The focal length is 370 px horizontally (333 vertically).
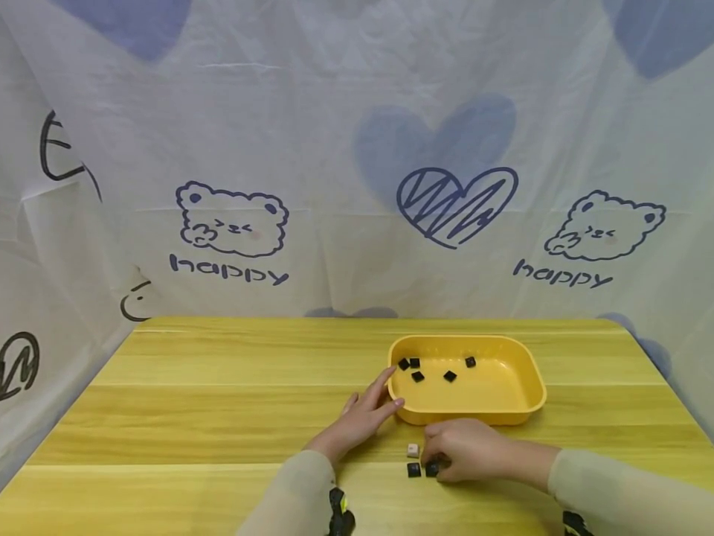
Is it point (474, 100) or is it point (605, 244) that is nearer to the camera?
point (474, 100)

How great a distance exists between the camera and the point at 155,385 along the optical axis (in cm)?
67.5

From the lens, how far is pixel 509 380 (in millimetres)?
624

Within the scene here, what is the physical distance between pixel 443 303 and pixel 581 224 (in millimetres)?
309

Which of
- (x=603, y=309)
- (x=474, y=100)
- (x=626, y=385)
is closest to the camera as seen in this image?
(x=474, y=100)

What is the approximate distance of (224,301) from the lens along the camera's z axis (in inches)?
30.95

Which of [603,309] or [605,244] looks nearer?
[605,244]

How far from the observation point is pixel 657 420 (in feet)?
1.829

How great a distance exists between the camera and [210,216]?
0.640m

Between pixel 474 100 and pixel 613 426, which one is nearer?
pixel 474 100

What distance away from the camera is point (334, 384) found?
0.653 metres

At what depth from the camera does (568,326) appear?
731mm

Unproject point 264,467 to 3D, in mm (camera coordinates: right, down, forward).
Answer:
(-129, 310, 542)

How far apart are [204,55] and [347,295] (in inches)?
18.61

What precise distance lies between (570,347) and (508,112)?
1.614ft

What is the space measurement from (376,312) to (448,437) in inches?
13.99

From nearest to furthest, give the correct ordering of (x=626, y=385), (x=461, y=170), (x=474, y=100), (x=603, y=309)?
(x=474, y=100) < (x=461, y=170) < (x=626, y=385) < (x=603, y=309)

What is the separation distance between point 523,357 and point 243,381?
0.488 meters

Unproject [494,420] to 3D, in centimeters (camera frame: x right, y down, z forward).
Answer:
(22.0, 26.9, 57.5)

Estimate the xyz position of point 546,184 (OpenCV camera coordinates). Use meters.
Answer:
(0.294, -0.145, 0.552)

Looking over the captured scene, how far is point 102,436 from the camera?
596 mm

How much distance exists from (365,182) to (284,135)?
130 mm

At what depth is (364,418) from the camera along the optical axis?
519 mm
